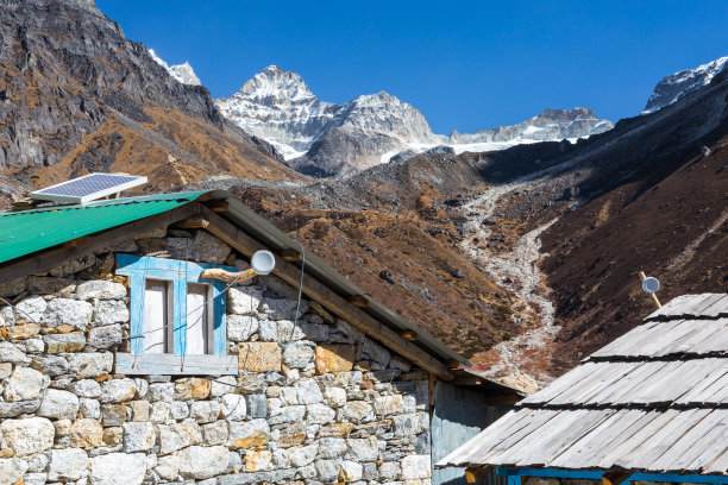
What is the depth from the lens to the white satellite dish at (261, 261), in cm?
835.9
